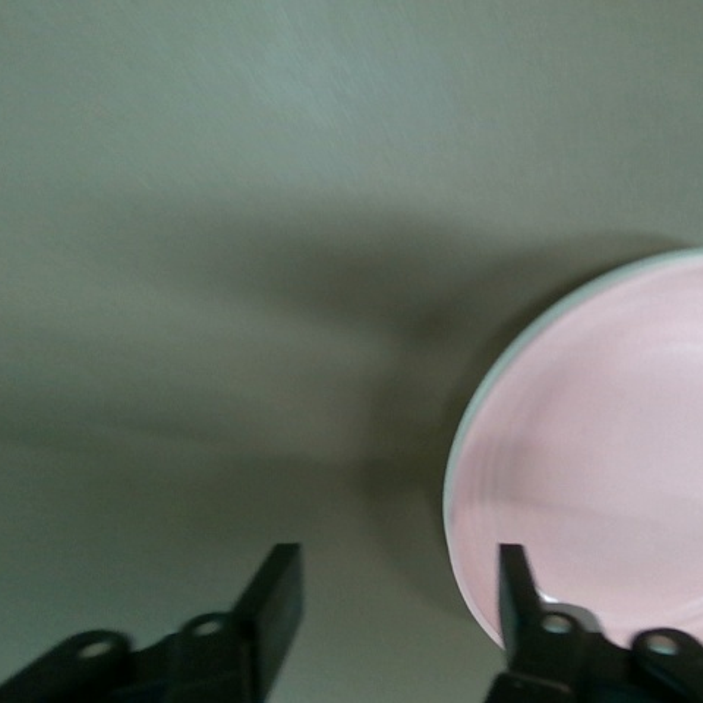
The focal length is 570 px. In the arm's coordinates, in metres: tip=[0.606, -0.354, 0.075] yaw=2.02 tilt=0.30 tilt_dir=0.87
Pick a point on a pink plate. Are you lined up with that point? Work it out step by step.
Pink plate: pixel (693, 454)
Where the gripper would land: (384, 437)
Gap right in the image ≈ 0.134 m
Gap up in the image ≈ -0.014 m
Image right, in the arm's axes = (cos(yaw), sin(yaw)) = (cos(2.02), sin(2.02)) = (-0.434, 0.901)
Image up, in the arm's axes = (-sin(yaw), cos(yaw)) = (-0.901, -0.434)
Move = gap right × image right + gap up × image up = 0.134 × (-0.434, 0.901) + (-0.014) × (-0.901, -0.434) = (-0.046, 0.127) m
Goal = tip + move = (0.606, -0.354) + (-0.046, 0.127) = (0.560, -0.227) m
Distance to move = √((-0.046)² + 0.127²) = 0.135 m
Lined up (within 0.02 m)? 0.135 ≥ 0.02, so no
